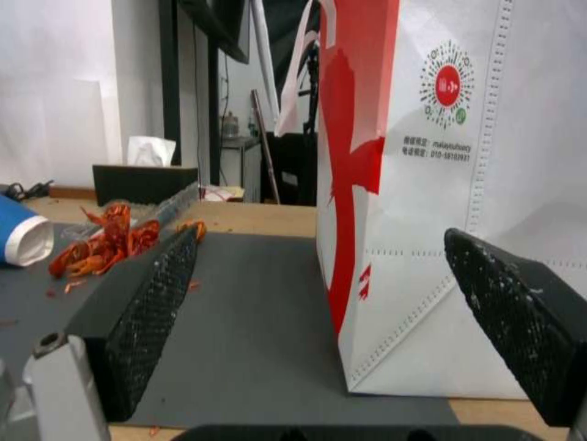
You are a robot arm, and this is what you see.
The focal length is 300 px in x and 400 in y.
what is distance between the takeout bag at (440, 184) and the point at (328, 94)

around 0.142 m

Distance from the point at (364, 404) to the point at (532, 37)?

around 0.247 m

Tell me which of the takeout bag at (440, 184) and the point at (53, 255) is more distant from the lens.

the point at (53, 255)

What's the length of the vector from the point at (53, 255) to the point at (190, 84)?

around 0.875 m

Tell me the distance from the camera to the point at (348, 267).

around 0.267 m

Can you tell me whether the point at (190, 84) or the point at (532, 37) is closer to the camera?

the point at (532, 37)

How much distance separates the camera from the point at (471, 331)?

around 0.250 m

